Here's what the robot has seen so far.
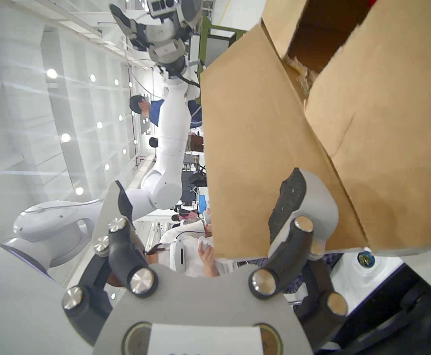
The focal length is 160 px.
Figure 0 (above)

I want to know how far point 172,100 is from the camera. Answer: 1.3ft
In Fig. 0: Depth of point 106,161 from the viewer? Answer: 18.0ft
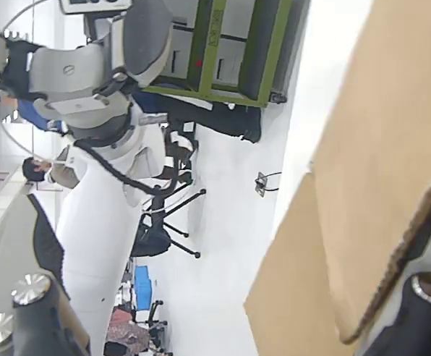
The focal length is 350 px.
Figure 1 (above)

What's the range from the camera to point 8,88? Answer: 0.8ft
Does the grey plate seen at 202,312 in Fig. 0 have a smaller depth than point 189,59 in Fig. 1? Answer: Yep
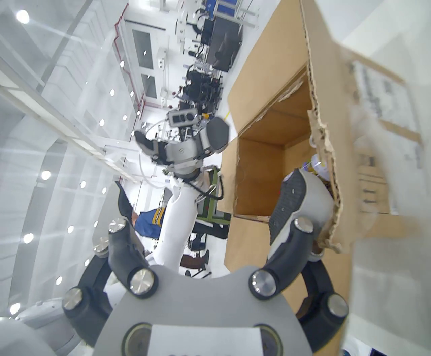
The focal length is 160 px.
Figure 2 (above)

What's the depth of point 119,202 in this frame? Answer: 0.3ft
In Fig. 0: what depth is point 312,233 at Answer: 0.2ft
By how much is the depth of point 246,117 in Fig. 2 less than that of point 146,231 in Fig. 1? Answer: 8.6ft
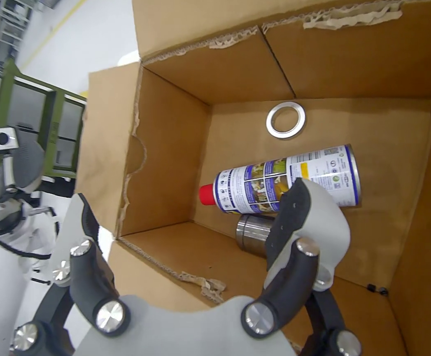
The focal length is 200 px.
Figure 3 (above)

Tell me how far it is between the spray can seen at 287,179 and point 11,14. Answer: 18.2ft
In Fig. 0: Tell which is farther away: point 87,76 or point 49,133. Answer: Point 87,76
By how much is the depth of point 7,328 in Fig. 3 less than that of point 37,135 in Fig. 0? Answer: 10.6ft
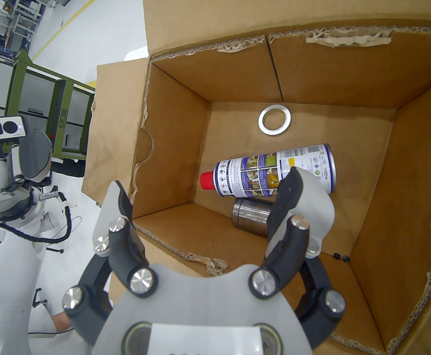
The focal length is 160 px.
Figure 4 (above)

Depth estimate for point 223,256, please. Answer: 0.6ft
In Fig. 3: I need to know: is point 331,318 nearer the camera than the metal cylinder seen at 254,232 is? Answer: Yep
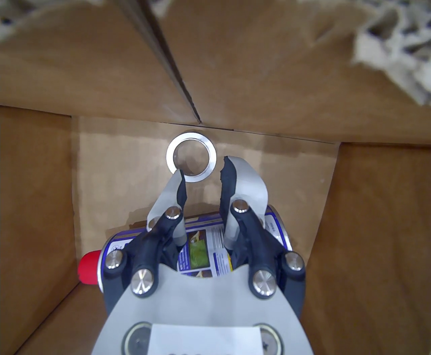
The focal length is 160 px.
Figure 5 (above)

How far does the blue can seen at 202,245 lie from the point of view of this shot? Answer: 0.4ft
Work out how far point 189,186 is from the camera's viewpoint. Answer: 0.6ft
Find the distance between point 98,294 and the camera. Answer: 0.6ft
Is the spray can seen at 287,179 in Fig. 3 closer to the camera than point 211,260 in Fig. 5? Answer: Nope
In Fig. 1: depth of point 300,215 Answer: 0.7ft
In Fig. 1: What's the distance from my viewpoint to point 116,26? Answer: 0.8ft
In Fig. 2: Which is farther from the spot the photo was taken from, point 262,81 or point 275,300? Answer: Point 262,81
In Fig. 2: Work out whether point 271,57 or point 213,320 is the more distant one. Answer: Point 271,57
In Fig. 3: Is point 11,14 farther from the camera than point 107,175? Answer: Yep
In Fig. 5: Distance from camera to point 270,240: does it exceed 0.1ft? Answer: Yep
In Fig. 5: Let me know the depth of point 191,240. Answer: 0.4ft
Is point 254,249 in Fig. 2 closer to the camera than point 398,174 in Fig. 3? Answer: Nope
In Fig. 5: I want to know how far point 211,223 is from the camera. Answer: 0.5ft
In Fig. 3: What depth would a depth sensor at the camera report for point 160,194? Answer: 1.0ft
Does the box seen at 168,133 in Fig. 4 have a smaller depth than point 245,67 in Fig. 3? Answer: Nope
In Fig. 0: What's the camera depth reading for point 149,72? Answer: 19.8ft
